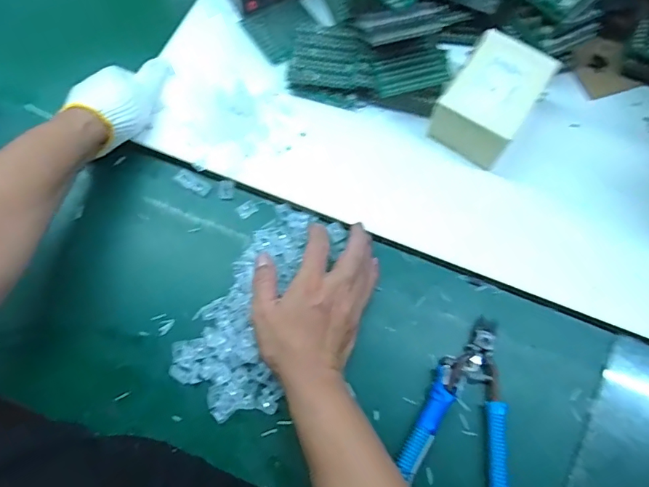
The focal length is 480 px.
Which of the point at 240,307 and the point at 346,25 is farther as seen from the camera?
the point at 346,25

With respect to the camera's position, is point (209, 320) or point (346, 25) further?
point (346, 25)

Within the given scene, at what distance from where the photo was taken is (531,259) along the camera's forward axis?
20.42 inches

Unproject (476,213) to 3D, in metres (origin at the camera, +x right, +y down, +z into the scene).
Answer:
(0.173, -0.034, 0.541)

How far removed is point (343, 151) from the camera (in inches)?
22.40

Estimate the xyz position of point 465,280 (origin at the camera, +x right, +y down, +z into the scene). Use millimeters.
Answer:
(153, 41, 517)

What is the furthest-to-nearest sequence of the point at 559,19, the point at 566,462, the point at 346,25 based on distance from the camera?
the point at 346,25 > the point at 559,19 > the point at 566,462

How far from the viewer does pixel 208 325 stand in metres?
0.50

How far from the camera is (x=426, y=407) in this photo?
465 mm

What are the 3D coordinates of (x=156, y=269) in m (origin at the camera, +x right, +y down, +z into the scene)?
(-0.183, 0.028, 0.520)

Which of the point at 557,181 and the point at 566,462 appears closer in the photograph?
the point at 566,462

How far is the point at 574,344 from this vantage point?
19.51 inches

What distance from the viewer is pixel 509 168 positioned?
549 millimetres

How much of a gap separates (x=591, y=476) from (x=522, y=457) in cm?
6.3

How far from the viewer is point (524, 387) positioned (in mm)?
483

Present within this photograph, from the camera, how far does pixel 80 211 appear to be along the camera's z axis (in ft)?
1.77

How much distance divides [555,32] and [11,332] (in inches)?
26.46

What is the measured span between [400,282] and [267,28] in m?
0.36

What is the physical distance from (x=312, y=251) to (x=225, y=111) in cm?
21.5

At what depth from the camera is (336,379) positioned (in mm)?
432

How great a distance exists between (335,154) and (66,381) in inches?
14.86

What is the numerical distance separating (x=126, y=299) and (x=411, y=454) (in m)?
0.33

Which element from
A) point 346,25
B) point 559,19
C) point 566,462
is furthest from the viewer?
point 346,25
